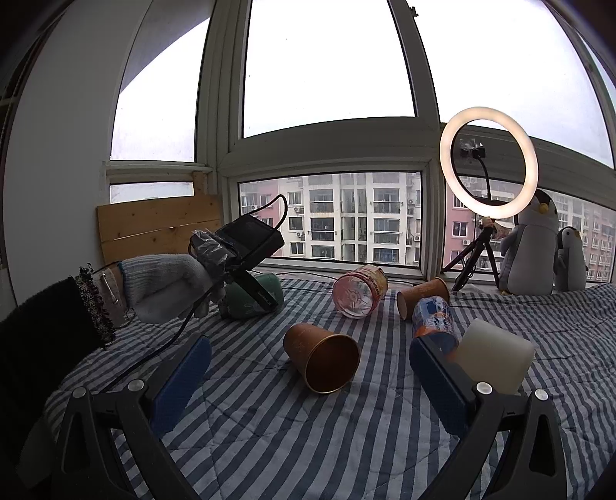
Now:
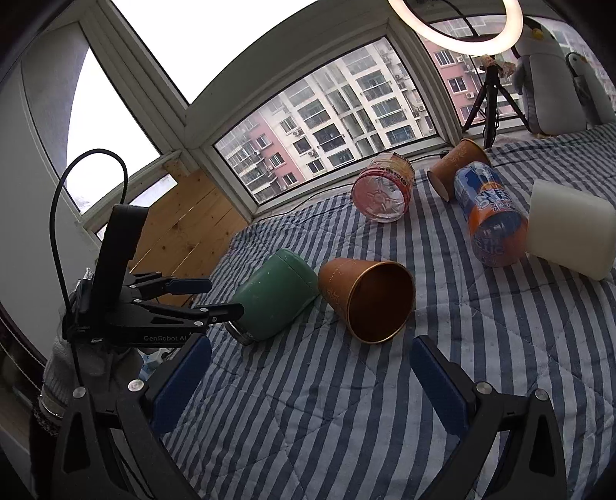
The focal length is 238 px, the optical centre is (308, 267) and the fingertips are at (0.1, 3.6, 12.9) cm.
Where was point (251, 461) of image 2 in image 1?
[172, 447]
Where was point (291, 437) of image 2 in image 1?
[219, 439]
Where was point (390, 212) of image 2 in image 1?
[356, 311]
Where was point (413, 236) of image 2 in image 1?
[367, 334]
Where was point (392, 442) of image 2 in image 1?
[312, 464]
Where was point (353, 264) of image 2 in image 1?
[320, 330]
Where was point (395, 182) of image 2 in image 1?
[371, 289]
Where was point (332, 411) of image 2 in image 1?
[263, 430]
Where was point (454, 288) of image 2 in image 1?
[387, 376]
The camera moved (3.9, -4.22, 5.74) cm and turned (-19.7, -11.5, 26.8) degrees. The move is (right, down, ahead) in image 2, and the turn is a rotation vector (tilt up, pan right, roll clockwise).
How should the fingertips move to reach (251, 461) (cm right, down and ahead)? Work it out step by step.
Match in image 1: (172, 447)
Lens distortion: too large to triangulate
Estimated depth ≈ 16.9 cm
Right of the camera ≈ -5.6 cm
Down from the camera ≈ 18.9 cm
From the fingertips = (right, down, depth) - fingertips = (-5.6, 18.9, 16.9) - (0.1, 3.6, 12.9) = (-5.7, 15.3, 4.0) cm
Between the fingers? no
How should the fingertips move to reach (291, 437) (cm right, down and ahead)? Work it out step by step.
Match in image 1: (219, 439)
Lens distortion: too large to triangulate
Estimated depth ≈ 17.7 cm
Right of the camera ≈ -1.6 cm
Down from the camera ≈ 15.6 cm
From the fingertips = (right, down, depth) - fingertips = (-1.6, 15.6, 17.7) - (0.1, 3.6, 12.9) = (-1.7, 12.0, 4.8) cm
Between the fingers? no
